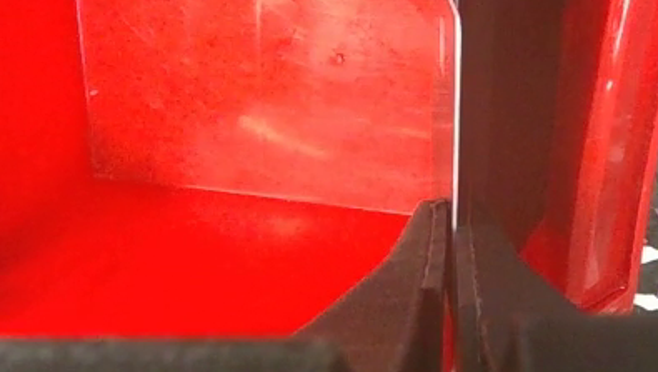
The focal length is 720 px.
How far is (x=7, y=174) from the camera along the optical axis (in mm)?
208

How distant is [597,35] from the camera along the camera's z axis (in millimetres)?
132

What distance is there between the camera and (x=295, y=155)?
222 millimetres

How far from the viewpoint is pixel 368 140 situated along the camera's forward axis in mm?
213

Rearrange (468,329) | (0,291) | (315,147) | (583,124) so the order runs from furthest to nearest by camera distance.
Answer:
1. (315,147)
2. (0,291)
3. (583,124)
4. (468,329)

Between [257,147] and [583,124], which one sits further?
[257,147]

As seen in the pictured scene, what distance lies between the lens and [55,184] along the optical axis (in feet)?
0.74

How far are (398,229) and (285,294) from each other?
0.04 meters

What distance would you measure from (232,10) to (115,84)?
0.04m

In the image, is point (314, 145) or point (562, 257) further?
point (314, 145)

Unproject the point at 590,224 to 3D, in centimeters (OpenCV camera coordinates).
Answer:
(5.5, 0.8, 14.6)

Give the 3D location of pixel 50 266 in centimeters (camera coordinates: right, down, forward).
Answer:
(-7.0, 2.0, 20.6)

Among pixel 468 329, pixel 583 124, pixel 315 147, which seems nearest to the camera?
pixel 468 329

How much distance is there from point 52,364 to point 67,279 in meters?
0.17

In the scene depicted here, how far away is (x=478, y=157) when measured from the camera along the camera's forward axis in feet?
0.42

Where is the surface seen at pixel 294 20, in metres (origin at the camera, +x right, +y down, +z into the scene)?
(-0.009, -0.046, 0.203)

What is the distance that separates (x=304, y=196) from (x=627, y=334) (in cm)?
19.7

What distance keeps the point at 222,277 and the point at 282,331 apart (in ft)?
0.09

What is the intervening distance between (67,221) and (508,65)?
0.14 metres

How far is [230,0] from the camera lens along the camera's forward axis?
20.6 cm

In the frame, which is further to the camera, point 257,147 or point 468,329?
point 257,147

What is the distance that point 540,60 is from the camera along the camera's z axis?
139 mm

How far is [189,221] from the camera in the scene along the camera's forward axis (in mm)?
223
